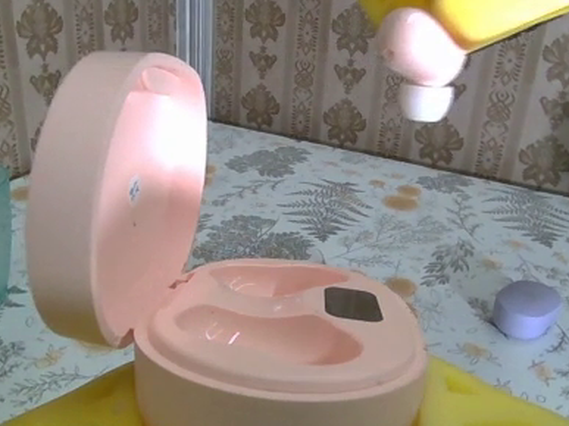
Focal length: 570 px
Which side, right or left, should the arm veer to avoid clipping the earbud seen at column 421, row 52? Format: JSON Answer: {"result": "left"}
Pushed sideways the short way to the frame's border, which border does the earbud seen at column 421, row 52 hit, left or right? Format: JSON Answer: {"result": "right"}
